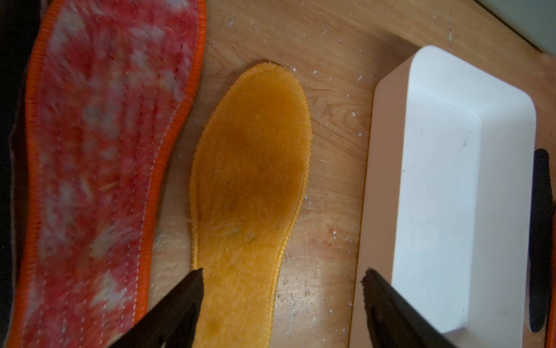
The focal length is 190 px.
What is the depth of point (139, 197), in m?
0.113
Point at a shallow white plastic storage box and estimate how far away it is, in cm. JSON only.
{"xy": [446, 204], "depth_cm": 21.4}
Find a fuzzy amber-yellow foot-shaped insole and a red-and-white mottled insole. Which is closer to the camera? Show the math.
Fuzzy amber-yellow foot-shaped insole: at (250, 173), depth: about 13.6 cm
Red-and-white mottled insole: at (114, 68), depth: about 10.9 cm
Comparison: 10.9 < 13.6
Closer: red-and-white mottled insole
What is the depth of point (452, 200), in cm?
21.7
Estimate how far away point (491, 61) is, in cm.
24.2
